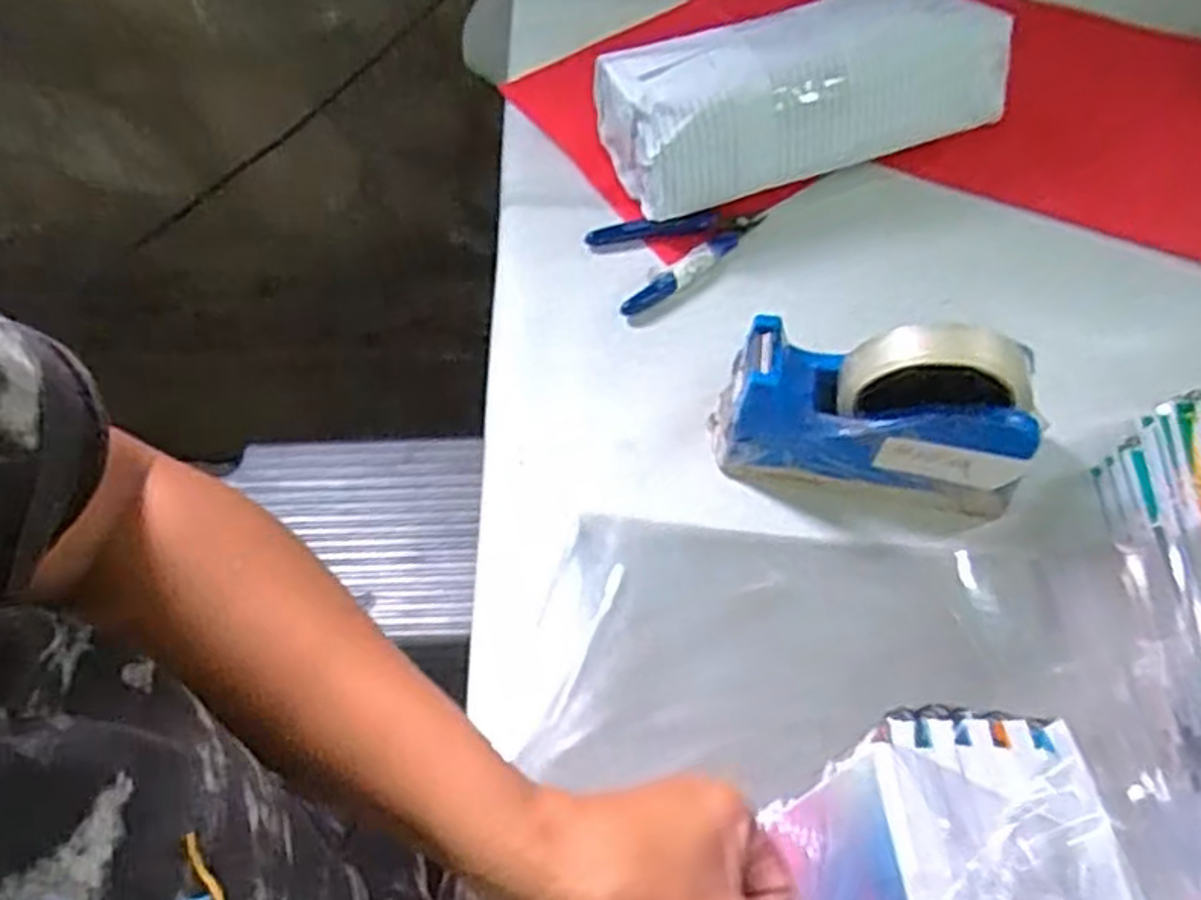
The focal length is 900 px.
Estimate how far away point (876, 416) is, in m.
0.44
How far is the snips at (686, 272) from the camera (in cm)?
59.1
